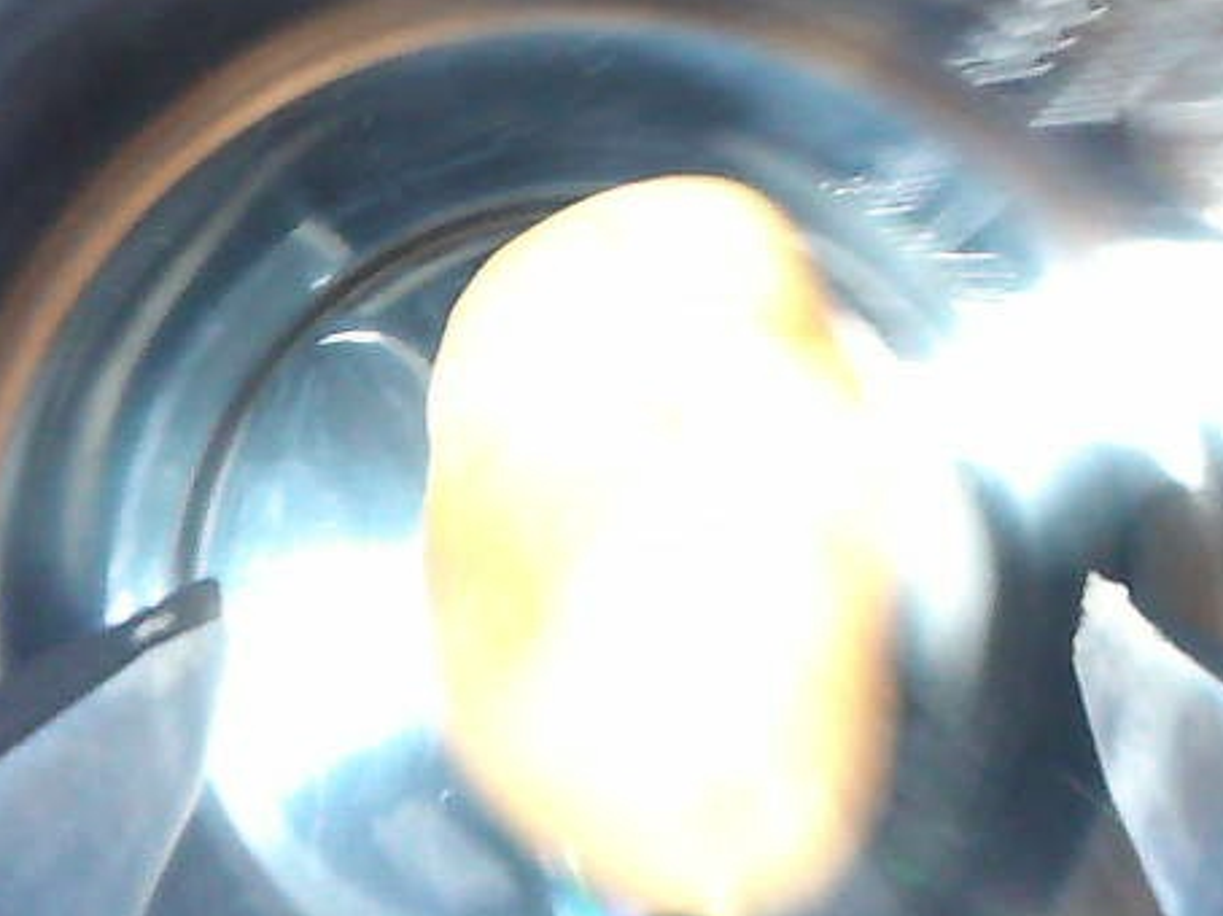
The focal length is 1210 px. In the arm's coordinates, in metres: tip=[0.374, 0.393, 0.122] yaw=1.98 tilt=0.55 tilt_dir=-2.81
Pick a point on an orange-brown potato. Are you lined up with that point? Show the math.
Orange-brown potato: pixel (655, 542)
Where the gripper would land: (658, 610)
Error right in the picture ≈ 0.000 m
Error up in the picture ≈ 0.008 m
Picture right, in the arm's axes = (cos(yaw), sin(yaw)) = (cos(1.98), sin(1.98)) = (-0.398, 0.917)
Picture up, in the arm's axes = (-sin(yaw), cos(yaw)) = (-0.917, -0.398)
Move = error right * picture right + error up * picture up = 0.000 * (-0.398, 0.917) + 0.008 * (-0.917, -0.398) = (-0.007, -0.003) m
Goal = tip + move = (0.374, 0.393) + (-0.007, -0.003) = (0.367, 0.390) m
Distance to move = sqrt((-0.007)^2 + (-0.003)^2) = 0.008 m
Lined up (within 0.02 m)? 0.008 < 0.02, so yes
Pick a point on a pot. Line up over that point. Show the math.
Pot: pixel (74, 273)
Where the gripper would land: (658, 610)
Error right in the picture ≈ -0.084 m
Error up in the picture ≈ 0.047 m
Picture right, in the arm's axes = (cos(yaw), sin(yaw)) = (cos(1.98), sin(1.98)) = (-0.398, 0.917)
Picture up, in the arm's axes = (-sin(yaw), cos(yaw)) = (-0.917, -0.398)
Move = error right * picture right + error up * picture up = -0.084 * (-0.398, 0.917) + 0.047 * (-0.917, -0.398) = (-0.010, -0.096) m
Goal = tip + move = (0.374, 0.393) + (-0.010, -0.096) = (0.364, 0.297) m
Distance to move = sqrt((-0.010)^2 + (-0.096)^2) = 0.097 m
Already lined up (within 0.02 m)? 0.097 >= 0.02, so no
